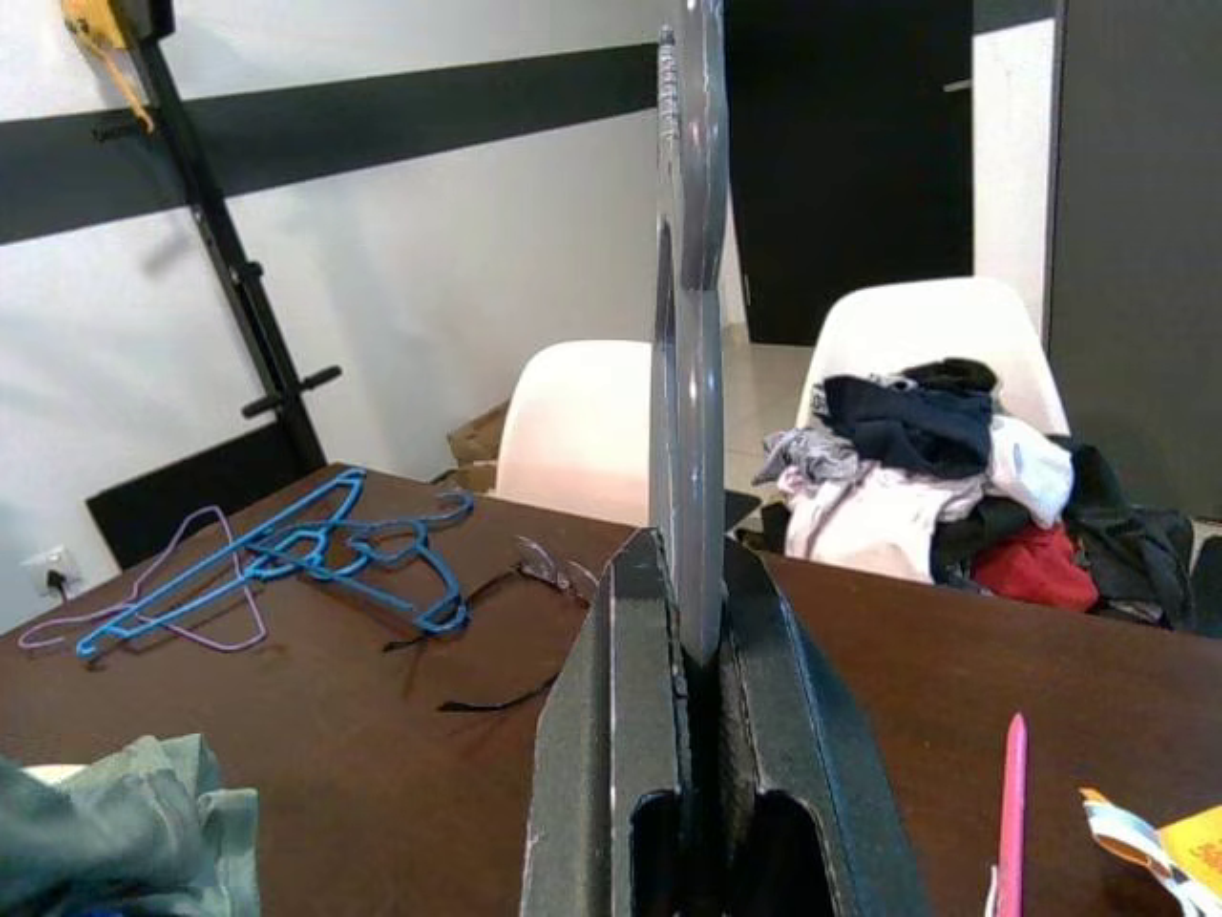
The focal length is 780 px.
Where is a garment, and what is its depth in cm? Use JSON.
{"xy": [919, 430], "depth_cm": 86.3}
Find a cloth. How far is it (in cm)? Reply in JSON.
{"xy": [1028, 568], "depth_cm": 83.6}
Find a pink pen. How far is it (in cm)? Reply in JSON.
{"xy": [1016, 740], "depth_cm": 39.7}
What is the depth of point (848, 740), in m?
0.07
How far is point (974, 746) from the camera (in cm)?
40.5
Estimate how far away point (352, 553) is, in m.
0.75
